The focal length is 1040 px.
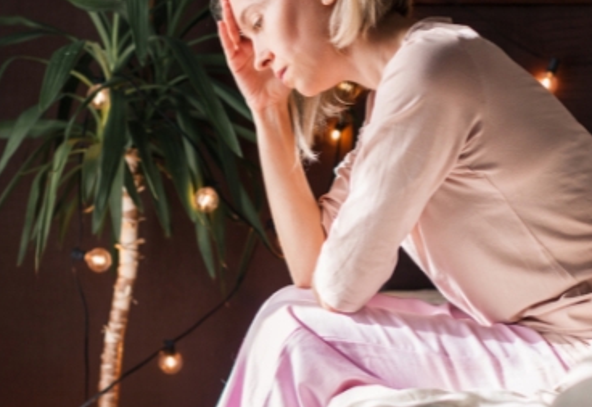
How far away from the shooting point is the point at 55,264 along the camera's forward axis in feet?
9.60

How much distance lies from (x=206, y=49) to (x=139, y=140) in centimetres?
63

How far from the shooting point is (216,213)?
2543 mm

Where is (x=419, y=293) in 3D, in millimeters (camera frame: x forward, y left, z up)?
(2530, -300, -220)

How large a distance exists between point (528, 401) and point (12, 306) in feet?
6.65

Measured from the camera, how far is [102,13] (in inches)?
104

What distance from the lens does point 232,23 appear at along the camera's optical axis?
6.88 feet

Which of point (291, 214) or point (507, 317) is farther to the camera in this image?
point (291, 214)

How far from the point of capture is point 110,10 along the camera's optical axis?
2324mm

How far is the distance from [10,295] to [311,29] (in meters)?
1.47

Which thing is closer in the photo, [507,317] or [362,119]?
[507,317]

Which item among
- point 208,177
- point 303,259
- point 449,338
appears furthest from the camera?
point 208,177

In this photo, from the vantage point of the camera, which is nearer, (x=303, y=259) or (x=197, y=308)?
(x=303, y=259)

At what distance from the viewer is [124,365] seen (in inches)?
115

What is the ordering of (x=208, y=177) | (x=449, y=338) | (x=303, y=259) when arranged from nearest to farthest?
(x=449, y=338) < (x=303, y=259) < (x=208, y=177)

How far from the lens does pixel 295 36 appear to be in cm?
187

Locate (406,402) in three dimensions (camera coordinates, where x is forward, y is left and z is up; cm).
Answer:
(117, -12, -23)

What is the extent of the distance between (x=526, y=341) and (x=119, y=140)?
1.03 metres

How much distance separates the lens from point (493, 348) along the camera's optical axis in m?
1.58

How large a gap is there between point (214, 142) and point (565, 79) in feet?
3.13

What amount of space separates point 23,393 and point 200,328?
1.78 ft

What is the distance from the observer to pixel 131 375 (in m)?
2.93

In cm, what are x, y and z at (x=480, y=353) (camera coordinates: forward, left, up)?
(157, -28, -23)
